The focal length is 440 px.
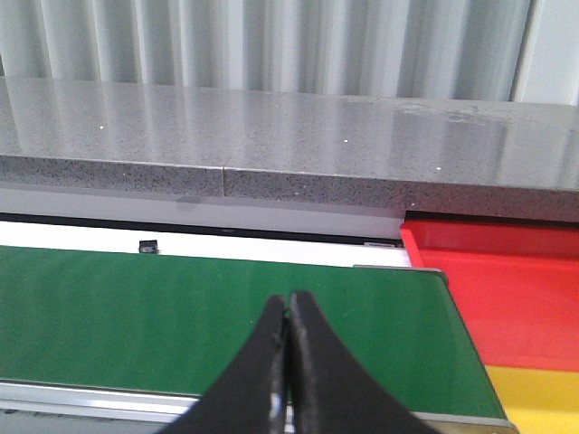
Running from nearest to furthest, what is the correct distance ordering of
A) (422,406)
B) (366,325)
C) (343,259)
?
(422,406) → (366,325) → (343,259)

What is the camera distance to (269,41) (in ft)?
3.446

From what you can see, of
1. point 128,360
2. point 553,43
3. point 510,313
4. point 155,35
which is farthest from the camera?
point 155,35

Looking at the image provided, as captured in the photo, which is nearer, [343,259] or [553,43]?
[343,259]

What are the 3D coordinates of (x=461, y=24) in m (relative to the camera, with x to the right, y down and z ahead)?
(0.373, -0.387, 0.957)

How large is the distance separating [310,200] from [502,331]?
24.4 cm

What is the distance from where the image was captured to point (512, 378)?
1.093ft

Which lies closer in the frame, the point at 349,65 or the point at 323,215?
the point at 323,215

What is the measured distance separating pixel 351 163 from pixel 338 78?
52.2cm

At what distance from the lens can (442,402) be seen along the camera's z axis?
25.2 cm

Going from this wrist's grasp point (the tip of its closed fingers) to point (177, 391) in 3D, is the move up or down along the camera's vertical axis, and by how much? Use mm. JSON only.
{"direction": "down", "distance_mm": 73}

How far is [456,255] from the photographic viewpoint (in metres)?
0.549

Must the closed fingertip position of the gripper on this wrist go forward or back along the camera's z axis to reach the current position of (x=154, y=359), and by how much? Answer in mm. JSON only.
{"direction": "forward", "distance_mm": 161}

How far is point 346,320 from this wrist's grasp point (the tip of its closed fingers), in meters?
0.210

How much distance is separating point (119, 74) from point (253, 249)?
0.773m

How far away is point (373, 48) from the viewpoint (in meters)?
1.001

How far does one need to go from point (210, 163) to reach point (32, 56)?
2.825ft

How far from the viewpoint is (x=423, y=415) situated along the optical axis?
243mm

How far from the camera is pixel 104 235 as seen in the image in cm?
57.5

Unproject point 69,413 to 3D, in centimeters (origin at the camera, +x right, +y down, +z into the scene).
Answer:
(-12.6, 12.0, 26.0)

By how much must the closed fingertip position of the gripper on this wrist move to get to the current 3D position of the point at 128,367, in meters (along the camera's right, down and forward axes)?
(-0.098, 0.065, 0.154)

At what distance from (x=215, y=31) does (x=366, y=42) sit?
350 mm

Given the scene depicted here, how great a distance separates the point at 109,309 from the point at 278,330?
0.266 metres

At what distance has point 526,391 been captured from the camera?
33.4 centimetres

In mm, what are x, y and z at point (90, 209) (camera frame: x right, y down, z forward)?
(-257, 4, 587)

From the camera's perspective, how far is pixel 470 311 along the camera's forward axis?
446mm

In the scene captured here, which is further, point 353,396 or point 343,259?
point 343,259
